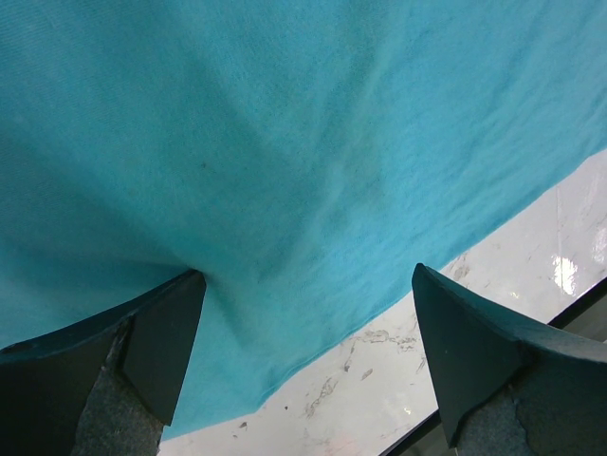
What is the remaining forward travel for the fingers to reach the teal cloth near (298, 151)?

0.030 meters.

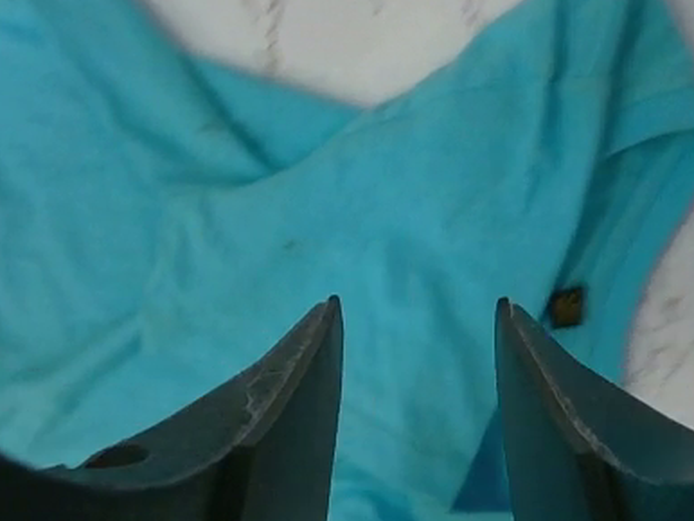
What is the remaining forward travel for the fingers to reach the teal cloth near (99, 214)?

0.154 meters.

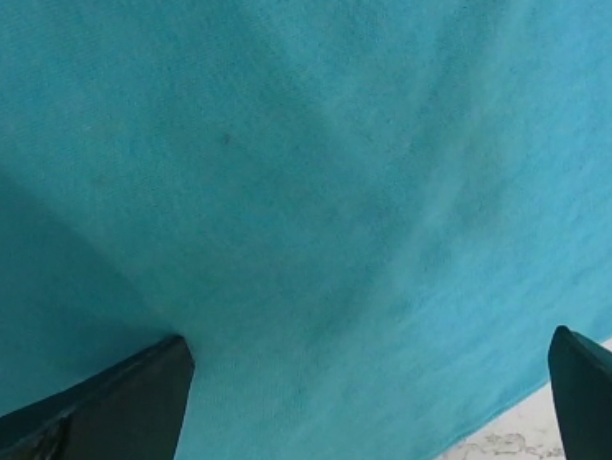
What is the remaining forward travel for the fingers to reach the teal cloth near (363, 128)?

0.029 meters.

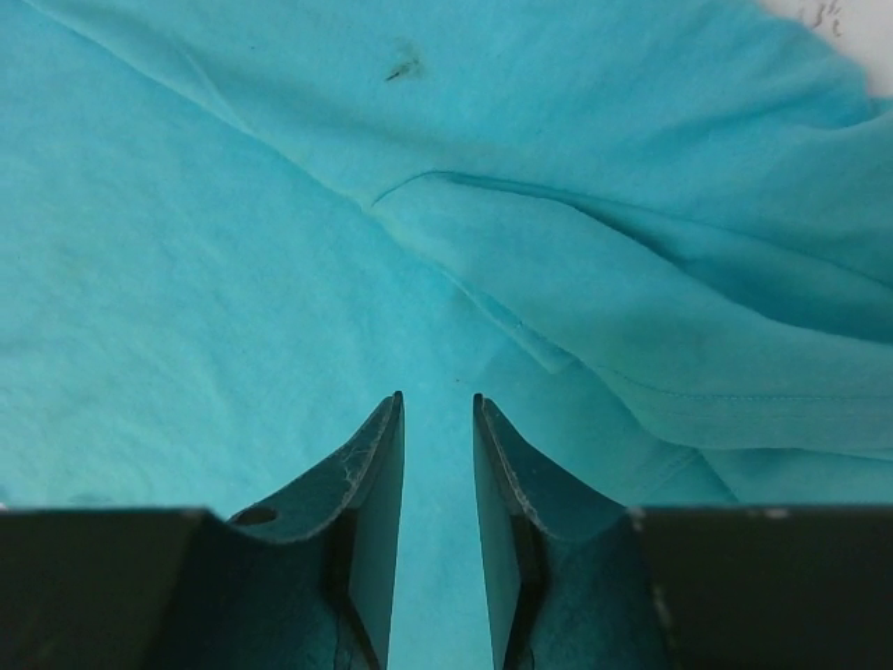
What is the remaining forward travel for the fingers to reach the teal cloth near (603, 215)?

0.041 meters.

